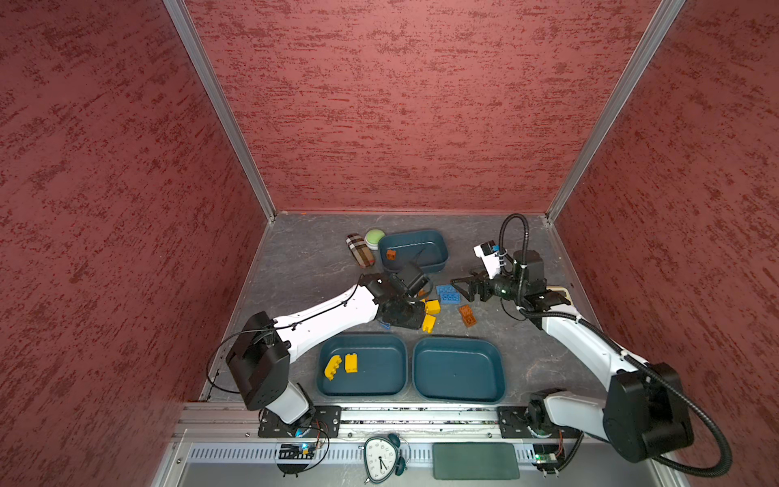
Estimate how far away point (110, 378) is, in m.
0.57
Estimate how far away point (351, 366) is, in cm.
81.4
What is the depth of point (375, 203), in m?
1.26
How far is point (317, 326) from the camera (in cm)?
47.8
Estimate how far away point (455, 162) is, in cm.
108.6
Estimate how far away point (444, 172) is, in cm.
112.3
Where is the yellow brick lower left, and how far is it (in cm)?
(351, 360), 83.2 cm
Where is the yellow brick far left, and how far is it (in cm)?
(331, 367), 81.2 cm
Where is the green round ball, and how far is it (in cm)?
(371, 238), 112.2 cm
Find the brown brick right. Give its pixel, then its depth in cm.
(468, 314), 94.2 cm
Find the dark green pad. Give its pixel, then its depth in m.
(451, 461), 0.680 m
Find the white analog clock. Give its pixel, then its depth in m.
(380, 457), 0.669 m
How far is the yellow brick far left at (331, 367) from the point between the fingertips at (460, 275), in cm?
44.0
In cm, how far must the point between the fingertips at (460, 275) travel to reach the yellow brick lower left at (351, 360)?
38.9
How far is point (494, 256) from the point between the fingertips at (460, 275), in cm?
12.9
